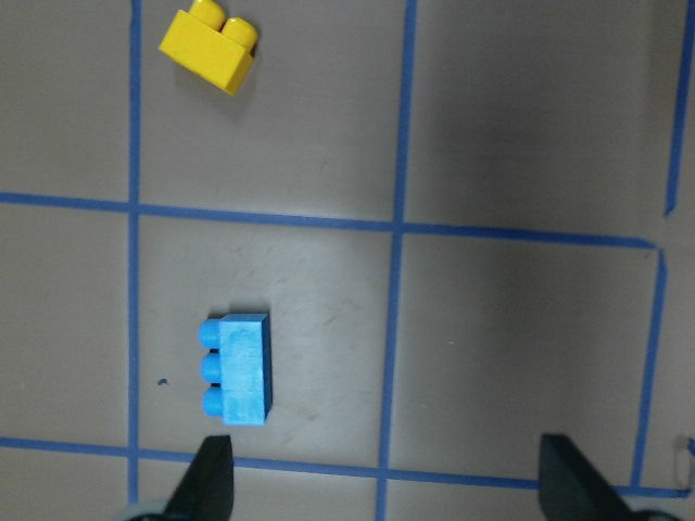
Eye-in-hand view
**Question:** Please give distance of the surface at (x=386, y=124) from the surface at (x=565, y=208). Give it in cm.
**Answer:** 18 cm

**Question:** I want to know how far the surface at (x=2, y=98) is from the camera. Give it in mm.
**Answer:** 448 mm

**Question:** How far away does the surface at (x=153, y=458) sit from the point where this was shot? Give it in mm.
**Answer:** 487 mm

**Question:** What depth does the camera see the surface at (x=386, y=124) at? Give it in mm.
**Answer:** 445 mm

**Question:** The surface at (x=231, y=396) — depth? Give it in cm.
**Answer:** 44 cm

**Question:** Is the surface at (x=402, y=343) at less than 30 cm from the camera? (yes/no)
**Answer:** No

